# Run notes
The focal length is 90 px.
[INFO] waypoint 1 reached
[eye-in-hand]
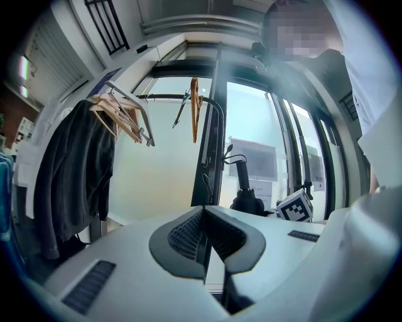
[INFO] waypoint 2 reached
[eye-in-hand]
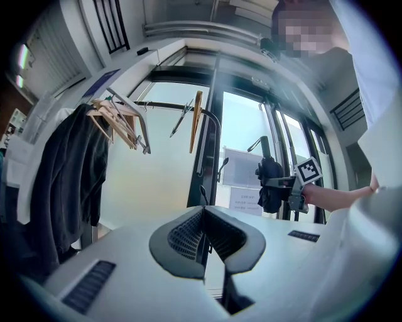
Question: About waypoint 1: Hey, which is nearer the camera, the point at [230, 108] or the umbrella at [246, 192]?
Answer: That would be the umbrella at [246, 192].

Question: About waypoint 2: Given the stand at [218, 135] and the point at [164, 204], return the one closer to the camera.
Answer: The nearer one is the stand at [218, 135].

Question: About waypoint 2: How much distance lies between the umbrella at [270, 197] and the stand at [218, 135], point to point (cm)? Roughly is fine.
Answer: Approximately 33 centimeters.

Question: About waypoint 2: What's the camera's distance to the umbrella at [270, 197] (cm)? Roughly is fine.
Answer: The depth is 27 centimeters.

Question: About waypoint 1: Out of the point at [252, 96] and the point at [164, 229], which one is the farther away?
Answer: It's the point at [252, 96].

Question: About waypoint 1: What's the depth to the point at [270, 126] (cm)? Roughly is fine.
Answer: 77 centimeters from the camera.

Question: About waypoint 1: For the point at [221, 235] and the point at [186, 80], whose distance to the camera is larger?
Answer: Probably the point at [186, 80].

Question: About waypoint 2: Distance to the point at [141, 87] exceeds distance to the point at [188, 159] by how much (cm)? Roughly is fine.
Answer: 18 centimeters behind.

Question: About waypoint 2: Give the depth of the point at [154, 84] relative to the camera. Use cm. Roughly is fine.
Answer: I'd estimate 106 centimeters.

